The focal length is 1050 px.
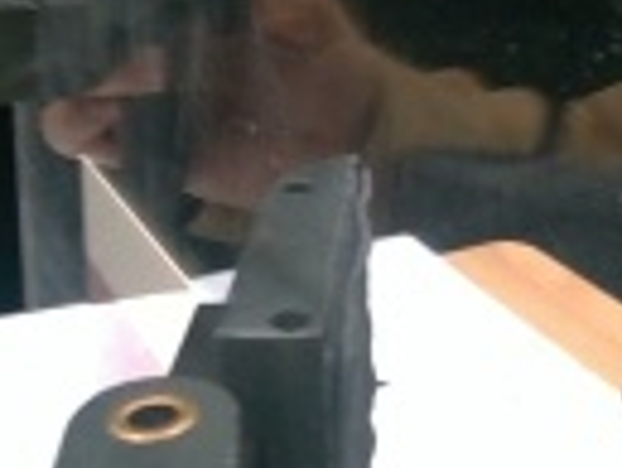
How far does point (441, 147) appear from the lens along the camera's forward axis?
116mm

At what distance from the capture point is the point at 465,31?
10.5cm

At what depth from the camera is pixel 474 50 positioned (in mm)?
104

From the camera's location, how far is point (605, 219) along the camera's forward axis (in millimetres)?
87

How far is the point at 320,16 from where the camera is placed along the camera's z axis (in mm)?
152

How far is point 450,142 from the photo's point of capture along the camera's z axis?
0.370 feet

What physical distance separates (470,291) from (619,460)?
2.8 cm

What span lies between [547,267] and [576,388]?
1.1 cm

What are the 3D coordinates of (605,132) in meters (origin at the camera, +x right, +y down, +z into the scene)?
(0.025, -0.008, 0.085)

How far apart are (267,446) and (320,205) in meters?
0.04

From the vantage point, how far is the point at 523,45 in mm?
93

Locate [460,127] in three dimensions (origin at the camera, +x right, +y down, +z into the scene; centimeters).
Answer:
(1.6, -1.1, 10.9)

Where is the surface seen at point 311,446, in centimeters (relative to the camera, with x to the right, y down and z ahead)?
(0.0, 1.7, 8.4)

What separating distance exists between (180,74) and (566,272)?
125mm

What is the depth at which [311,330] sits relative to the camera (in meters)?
0.08

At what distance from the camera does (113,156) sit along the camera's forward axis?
24.0cm
